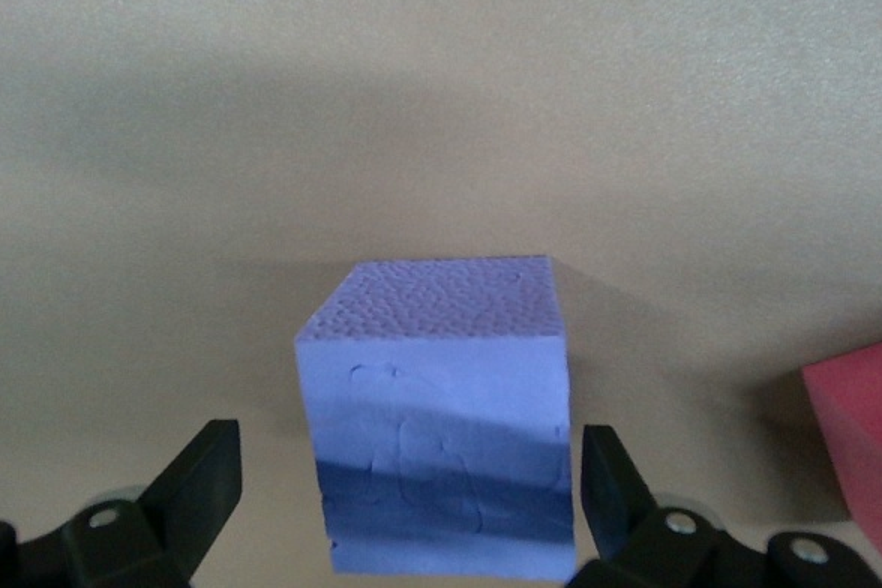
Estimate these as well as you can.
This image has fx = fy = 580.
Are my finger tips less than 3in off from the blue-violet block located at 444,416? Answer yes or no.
Yes.
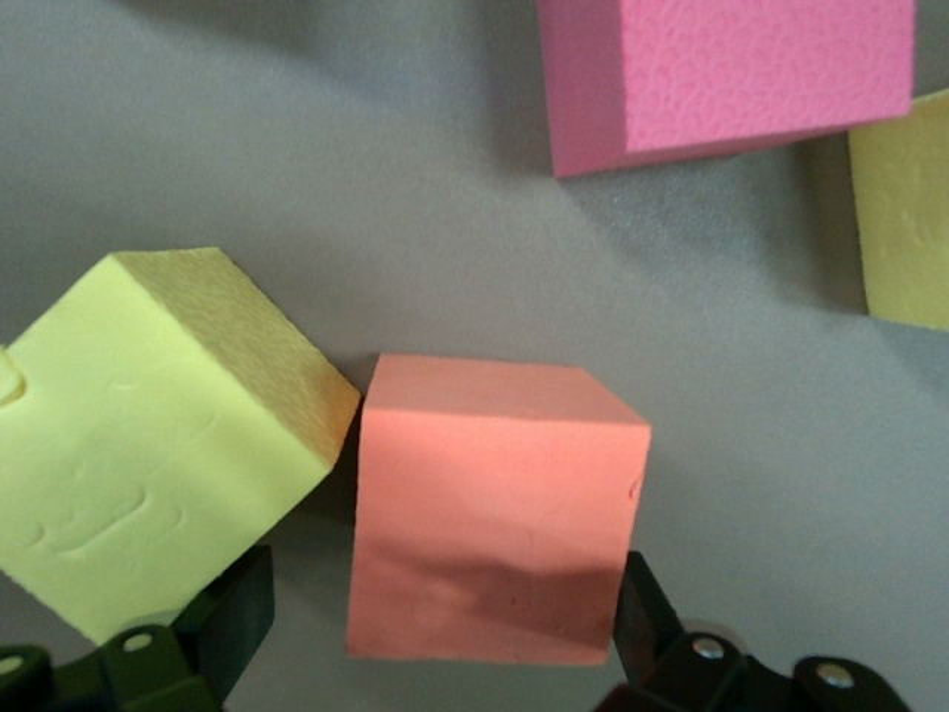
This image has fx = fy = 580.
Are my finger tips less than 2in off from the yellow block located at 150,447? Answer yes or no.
No.
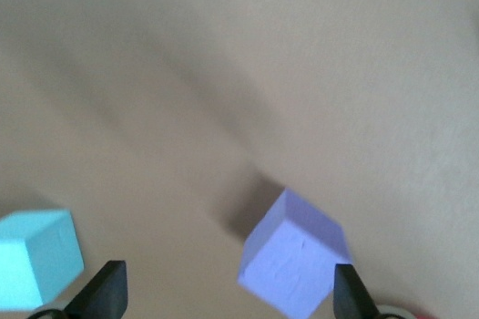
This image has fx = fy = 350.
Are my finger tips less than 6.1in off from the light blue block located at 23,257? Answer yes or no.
No.
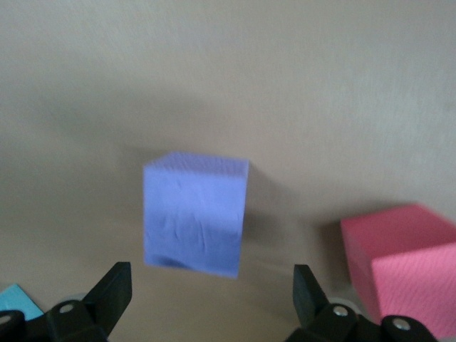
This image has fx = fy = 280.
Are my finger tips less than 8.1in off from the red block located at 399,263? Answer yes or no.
Yes.
